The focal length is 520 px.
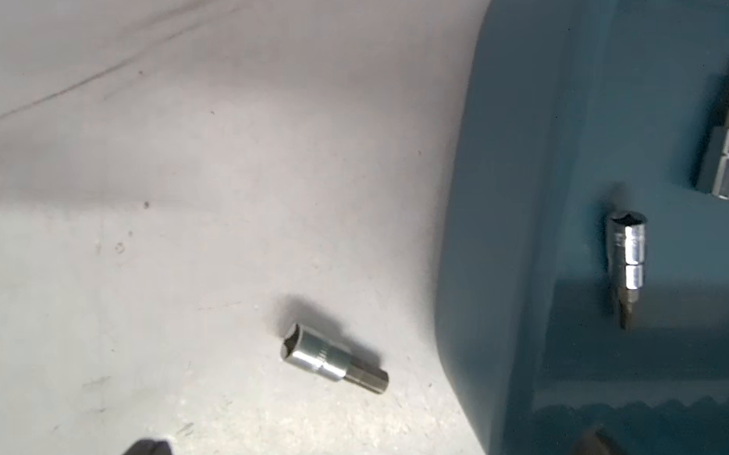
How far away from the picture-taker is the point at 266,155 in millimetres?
137

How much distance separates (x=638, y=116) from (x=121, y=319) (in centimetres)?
16.1

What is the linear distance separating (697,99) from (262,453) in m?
0.170

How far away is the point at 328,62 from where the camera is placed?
134 mm

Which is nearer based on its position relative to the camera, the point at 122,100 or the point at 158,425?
the point at 122,100

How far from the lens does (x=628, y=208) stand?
17.4cm

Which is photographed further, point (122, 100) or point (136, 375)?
point (136, 375)

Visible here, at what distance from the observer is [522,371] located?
0.092 meters

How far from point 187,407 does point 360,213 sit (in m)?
0.070

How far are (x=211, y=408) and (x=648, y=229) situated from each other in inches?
5.80

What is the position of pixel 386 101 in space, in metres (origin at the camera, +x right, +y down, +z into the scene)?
(0.006, -0.033, 0.142)

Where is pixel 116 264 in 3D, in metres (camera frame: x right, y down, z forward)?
(-0.064, 0.008, 0.134)

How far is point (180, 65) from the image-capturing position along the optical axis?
0.124 metres

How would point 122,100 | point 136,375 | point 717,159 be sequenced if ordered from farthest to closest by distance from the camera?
point 717,159
point 136,375
point 122,100

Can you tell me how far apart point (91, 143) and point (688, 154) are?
18.0 cm

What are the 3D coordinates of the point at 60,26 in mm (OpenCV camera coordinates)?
(-70, -44, 114)

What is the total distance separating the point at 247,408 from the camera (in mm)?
158

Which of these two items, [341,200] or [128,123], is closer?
[128,123]

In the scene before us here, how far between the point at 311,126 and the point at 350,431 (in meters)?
0.090

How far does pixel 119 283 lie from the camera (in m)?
0.136

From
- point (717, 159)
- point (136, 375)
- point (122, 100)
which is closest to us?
point (122, 100)

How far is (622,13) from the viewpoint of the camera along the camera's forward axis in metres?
0.152

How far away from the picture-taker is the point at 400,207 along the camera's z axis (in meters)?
0.153
